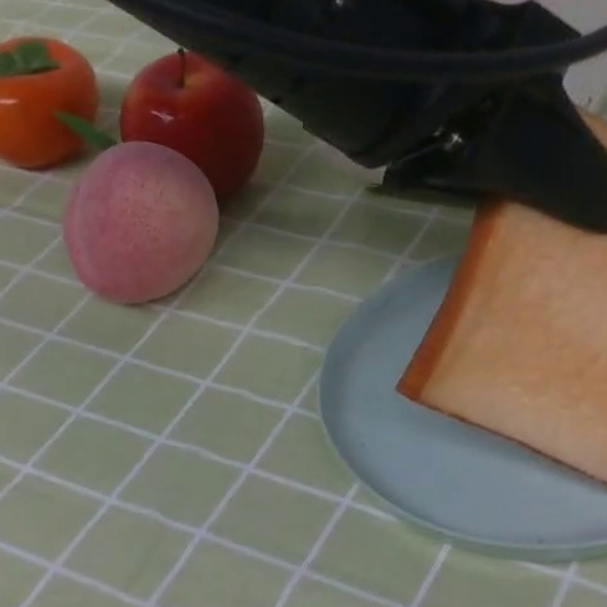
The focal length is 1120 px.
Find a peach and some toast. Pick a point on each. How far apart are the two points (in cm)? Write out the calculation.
Peach: pixel (144, 207), depth ≈ 55.8 cm
Toast: pixel (580, 328), depth ≈ 43.9 cm
Difference across the image ≈ 19.7 cm
Depth difference = 55.8 - 43.9 = 11.9 cm
Straight-line distance = √(difference across the image² + depth difference²) = √(19.7² + 11.9²) = 23.0 cm
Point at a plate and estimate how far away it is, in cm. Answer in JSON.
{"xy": [487, 493], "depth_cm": 47.0}
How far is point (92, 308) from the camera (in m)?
0.61
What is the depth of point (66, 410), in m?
0.55
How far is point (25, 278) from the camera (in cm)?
64.2
